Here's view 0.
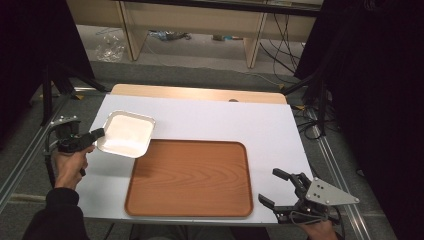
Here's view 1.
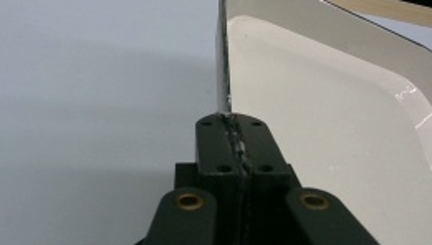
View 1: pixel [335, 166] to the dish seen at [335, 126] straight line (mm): 22
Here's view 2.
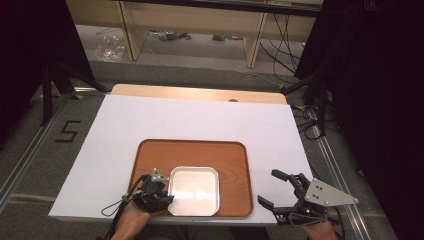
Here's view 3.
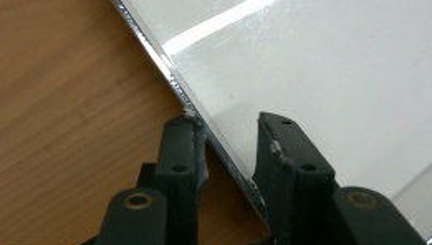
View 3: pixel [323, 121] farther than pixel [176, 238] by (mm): 55
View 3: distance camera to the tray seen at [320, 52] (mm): 136
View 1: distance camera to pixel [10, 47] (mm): 239
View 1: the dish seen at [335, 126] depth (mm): 182
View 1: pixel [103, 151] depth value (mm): 212
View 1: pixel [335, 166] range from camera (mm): 170
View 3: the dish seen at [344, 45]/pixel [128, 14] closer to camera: pixel [128, 14]
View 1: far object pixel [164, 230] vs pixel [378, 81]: pixel [378, 81]
